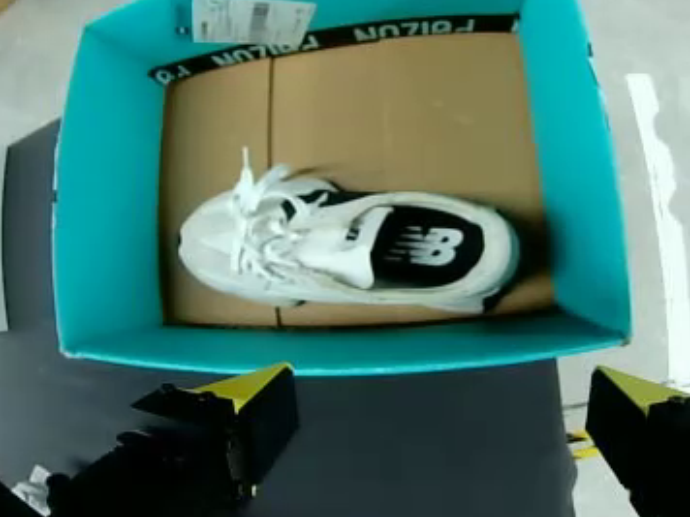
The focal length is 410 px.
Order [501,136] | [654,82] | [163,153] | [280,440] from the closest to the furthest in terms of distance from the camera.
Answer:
[280,440], [501,136], [163,153], [654,82]

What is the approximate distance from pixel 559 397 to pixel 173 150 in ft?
1.542

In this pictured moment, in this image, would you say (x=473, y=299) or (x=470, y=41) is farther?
(x=470, y=41)

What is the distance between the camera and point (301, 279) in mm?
282

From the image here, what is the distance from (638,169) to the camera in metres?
0.977

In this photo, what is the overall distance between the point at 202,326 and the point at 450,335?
25.5 centimetres

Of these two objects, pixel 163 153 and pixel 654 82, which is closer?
pixel 163 153

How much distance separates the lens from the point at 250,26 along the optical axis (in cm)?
33.0

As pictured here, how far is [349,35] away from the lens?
1.171 feet

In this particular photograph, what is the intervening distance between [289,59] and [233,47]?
6.2cm

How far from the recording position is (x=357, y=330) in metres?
0.354

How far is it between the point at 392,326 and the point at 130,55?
37.8cm

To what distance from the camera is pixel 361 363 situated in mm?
227

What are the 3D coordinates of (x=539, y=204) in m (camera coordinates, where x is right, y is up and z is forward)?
(0.169, 0.047, 0.329)

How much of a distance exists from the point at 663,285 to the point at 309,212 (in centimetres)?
117.3

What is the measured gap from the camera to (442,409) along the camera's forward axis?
35.2 cm

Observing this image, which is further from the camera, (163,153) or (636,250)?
(636,250)

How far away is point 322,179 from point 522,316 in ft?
0.718

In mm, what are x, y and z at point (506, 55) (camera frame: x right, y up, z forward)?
(147, 196, 336)

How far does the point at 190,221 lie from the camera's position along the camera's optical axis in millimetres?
348

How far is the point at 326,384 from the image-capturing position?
37.8 centimetres

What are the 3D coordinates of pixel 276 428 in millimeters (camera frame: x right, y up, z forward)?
(-20, -44, 100)

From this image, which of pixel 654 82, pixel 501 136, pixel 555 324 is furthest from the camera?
pixel 654 82
